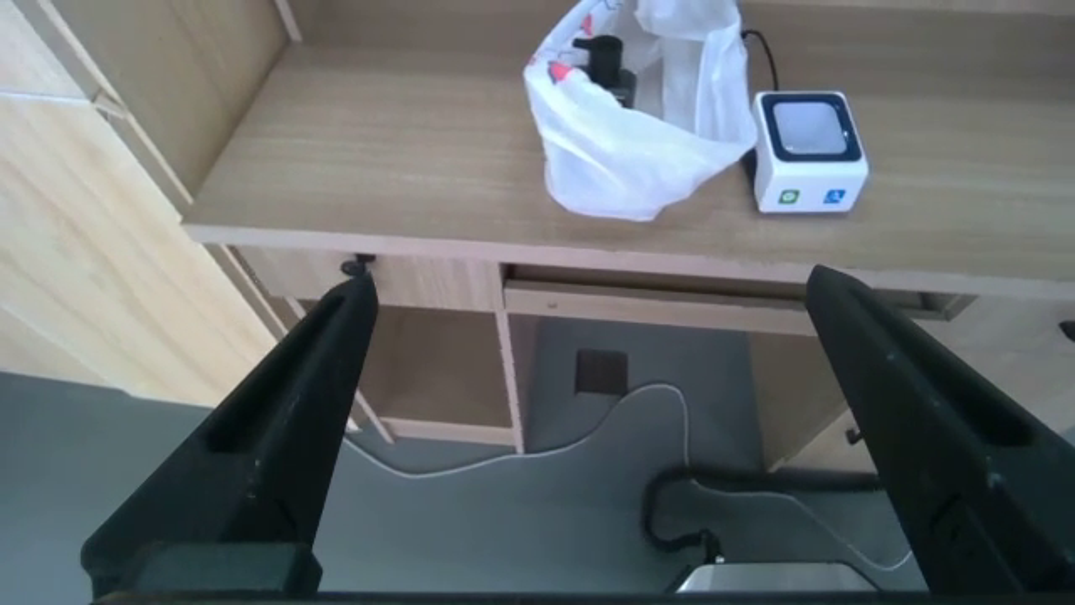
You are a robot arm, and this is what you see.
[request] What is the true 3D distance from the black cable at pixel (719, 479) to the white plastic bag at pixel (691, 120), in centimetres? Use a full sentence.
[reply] A string stretched from the black cable at pixel (719, 479) to the white plastic bag at pixel (691, 120) would measure 80.0 cm.
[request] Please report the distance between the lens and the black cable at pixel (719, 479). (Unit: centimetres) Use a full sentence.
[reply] Measured from the camera, the black cable at pixel (719, 479) is 113.4 cm away.
